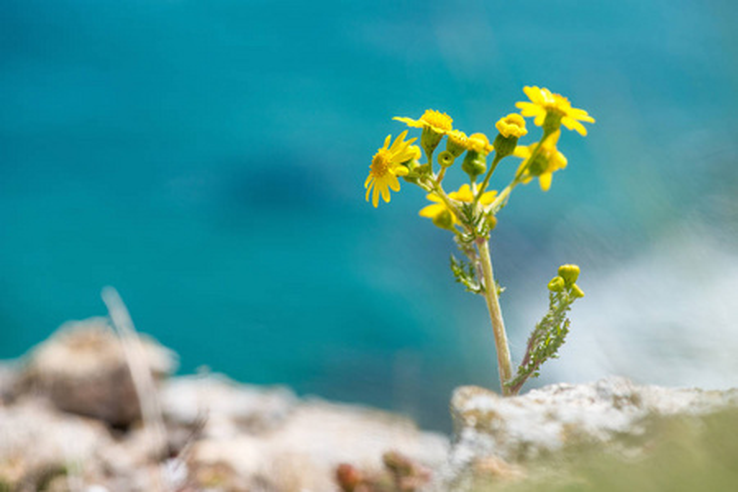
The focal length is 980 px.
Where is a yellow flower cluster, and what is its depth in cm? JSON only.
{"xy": [476, 151], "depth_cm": 31.2}
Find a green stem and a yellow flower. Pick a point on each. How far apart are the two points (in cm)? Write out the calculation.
Green stem: at (496, 315), depth ≈ 31.8 cm
Yellow flower: at (553, 107), depth ≈ 30.1 cm
Difference in the image plane ≈ 6.7 cm
Depth difference = 31.8 - 30.1 = 1.7 cm
Straight-line distance = √(difference in the image plane² + depth difference²) = √(6.7² + 1.7²) = 6.9 cm
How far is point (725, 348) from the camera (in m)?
0.187
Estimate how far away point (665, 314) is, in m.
0.190
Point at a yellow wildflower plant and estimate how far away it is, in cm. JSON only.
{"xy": [486, 205], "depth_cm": 32.5}
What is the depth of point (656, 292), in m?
0.192
